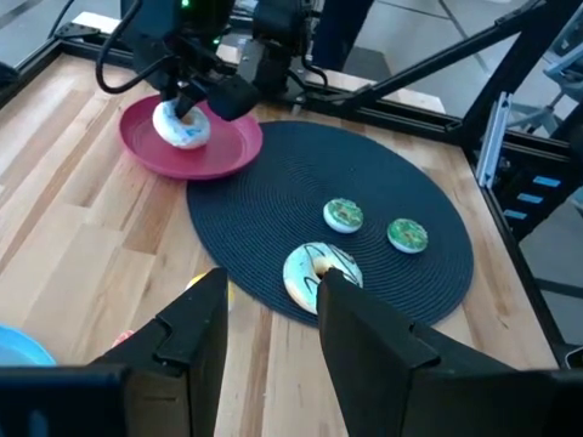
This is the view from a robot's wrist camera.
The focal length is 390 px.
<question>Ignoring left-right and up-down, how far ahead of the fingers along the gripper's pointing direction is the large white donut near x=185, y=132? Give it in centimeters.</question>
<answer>42.5 cm more.</answer>
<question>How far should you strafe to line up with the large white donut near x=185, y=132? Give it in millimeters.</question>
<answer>It's 88 mm left.</answer>
